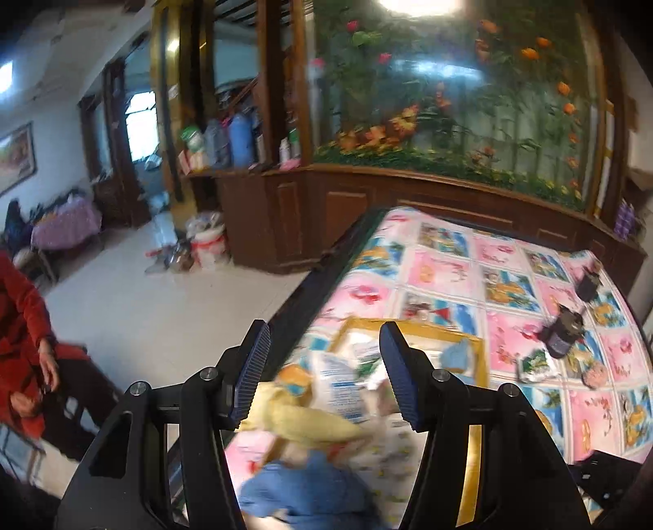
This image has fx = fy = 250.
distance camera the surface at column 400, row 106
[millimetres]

1075 millimetres.

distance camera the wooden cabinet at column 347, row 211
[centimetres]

146.1 centimetres.

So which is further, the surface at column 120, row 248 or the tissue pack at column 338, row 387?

The surface at column 120, row 248.

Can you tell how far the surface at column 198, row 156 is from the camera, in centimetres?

152.7 centimetres.

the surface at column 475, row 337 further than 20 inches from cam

No.

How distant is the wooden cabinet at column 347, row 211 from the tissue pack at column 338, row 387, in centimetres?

131.7 centimetres.

